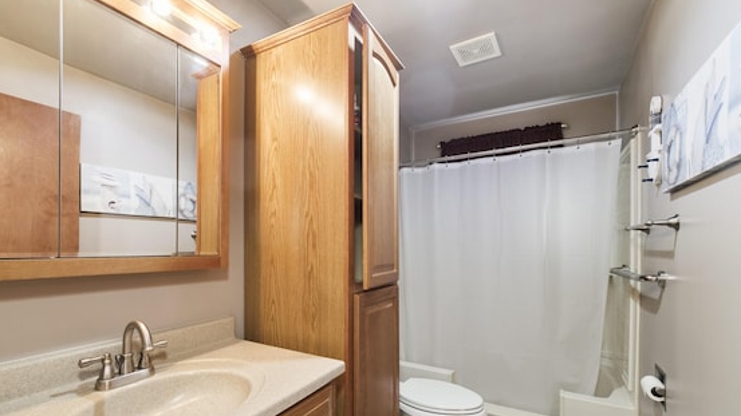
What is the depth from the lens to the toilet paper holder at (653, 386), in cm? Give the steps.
Opposite edges: (655, 363), (655, 403)
Real size across the view ≈ 16.1 cm
Size in the image = 403 - 363 = 40 px
Focal length ≈ 340 px
Distance = focal length × real size / size in the image = 340 × 16.1 / 40 = 136.9 cm
